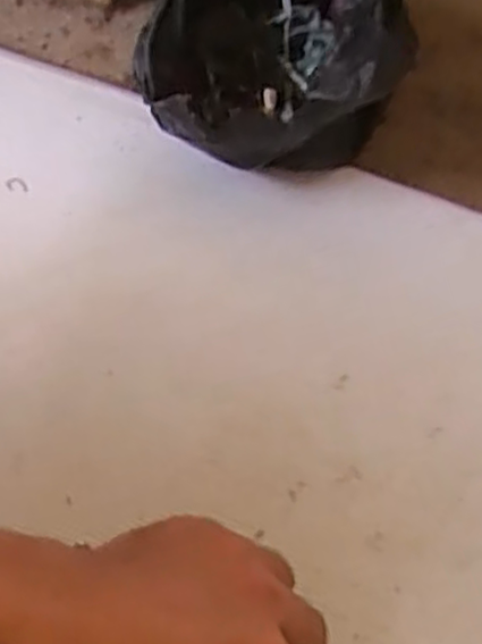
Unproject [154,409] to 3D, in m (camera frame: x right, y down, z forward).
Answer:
(-0.049, 0.049, 0.461)

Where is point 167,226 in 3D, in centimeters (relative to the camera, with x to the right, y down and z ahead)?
(-4.6, -5.9, 49.8)

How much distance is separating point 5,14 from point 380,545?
435 mm

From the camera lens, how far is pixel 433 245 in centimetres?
50.1

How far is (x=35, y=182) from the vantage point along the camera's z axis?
494 millimetres

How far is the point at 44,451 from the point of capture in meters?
0.451

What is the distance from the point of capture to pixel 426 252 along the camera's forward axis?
0.499 m

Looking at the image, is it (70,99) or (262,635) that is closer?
(262,635)

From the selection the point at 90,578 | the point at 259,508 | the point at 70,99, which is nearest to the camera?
the point at 90,578

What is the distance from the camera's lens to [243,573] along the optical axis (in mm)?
358

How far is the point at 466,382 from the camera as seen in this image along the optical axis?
476 mm

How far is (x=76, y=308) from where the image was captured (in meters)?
0.478

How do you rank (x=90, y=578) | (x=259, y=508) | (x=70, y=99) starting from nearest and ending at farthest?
(x=90, y=578) → (x=259, y=508) → (x=70, y=99)

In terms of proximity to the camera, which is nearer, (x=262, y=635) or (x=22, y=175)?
(x=262, y=635)

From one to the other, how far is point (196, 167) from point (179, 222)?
3.8 centimetres

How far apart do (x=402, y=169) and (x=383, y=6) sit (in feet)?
0.517

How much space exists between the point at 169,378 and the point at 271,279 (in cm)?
8.7

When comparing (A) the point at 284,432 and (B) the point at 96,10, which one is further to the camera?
(B) the point at 96,10

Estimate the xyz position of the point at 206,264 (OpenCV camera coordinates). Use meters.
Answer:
(-0.021, -0.036, 0.493)

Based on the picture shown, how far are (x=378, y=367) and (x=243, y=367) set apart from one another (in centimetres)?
7.9

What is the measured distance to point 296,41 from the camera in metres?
0.514

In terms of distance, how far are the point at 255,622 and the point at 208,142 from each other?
0.839 ft

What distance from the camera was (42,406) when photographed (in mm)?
457
